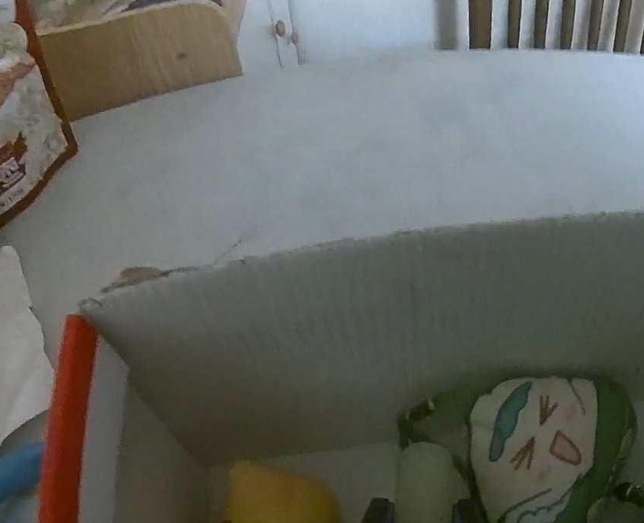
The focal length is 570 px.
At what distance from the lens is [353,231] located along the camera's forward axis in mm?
289

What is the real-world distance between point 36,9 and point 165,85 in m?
0.211

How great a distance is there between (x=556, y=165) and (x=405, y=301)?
19.9 cm

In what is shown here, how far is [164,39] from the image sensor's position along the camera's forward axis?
15.89 inches

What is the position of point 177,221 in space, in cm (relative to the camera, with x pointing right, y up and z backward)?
(-8.2, 2.5, -31.7)

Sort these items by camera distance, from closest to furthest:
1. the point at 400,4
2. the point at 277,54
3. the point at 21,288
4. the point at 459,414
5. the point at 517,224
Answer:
the point at 517,224 → the point at 459,414 → the point at 21,288 → the point at 277,54 → the point at 400,4

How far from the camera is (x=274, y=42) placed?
2.163 feet

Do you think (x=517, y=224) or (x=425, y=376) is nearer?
(x=517, y=224)

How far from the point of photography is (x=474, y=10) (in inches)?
32.85

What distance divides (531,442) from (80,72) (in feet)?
1.380

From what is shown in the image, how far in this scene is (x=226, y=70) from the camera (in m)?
0.429

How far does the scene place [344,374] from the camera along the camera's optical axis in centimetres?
17.3

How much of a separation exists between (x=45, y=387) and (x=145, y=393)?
0.113 meters

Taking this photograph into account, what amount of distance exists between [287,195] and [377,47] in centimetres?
79.8

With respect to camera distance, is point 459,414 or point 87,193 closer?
point 459,414

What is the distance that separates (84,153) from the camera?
0.387 m

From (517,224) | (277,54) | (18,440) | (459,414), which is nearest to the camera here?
(517,224)

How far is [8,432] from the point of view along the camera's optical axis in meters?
0.236

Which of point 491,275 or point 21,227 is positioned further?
point 21,227

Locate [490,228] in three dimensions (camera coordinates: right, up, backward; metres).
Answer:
(0.041, 0.009, -0.136)

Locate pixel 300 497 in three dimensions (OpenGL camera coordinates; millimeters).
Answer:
(-8, -72, -165)

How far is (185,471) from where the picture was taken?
0.189 m
